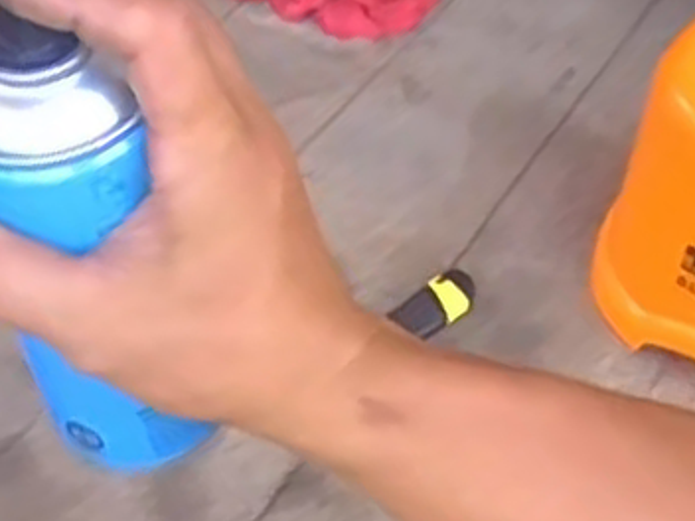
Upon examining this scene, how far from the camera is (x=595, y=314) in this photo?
3.448 ft

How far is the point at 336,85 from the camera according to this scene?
1230 millimetres

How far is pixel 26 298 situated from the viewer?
32.7 centimetres

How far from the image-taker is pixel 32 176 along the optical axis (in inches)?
13.13

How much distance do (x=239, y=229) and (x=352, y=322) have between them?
0.044 m

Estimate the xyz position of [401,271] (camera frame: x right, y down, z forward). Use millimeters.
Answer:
(46, 9, 1070)

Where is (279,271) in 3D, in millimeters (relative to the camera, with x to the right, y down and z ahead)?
(-18, 3, 336)

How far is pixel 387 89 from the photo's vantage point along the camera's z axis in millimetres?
1233

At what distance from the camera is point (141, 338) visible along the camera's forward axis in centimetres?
32.8

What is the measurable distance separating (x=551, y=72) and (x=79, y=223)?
0.988 metres

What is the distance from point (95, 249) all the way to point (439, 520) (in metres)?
0.117

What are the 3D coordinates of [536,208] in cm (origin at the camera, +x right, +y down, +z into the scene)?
(17.3, -4.8, 115.9)

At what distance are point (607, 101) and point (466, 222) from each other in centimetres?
19.9

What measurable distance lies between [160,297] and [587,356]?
2.450ft

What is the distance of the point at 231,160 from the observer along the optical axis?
0.326 m

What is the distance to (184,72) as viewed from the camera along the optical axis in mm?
312

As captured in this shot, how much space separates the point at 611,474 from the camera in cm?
32.8
